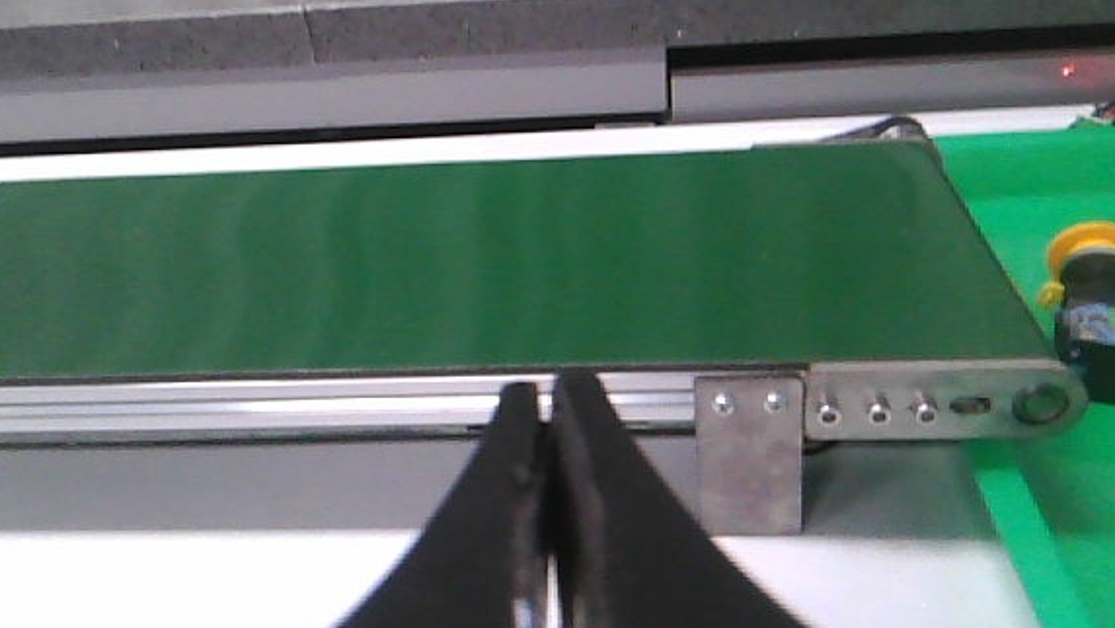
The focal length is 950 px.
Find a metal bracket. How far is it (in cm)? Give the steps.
Location: (749, 447)
Opposite edges: (698, 454), (802, 454)
Apparent span = 802 - 698 = 104 px
Physical span ≈ 3.1 cm
Depth = focal length * physical span / apparent span = 950 * 3.1 / 104 = 28.3 cm
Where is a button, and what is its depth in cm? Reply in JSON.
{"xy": [1106, 301], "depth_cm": 34.7}
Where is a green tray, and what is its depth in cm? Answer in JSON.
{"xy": [1073, 504], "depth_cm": 30.3}
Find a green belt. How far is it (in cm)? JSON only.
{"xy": [431, 260], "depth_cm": 35.8}
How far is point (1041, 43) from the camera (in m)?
0.539
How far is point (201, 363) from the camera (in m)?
0.319
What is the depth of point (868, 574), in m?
0.294
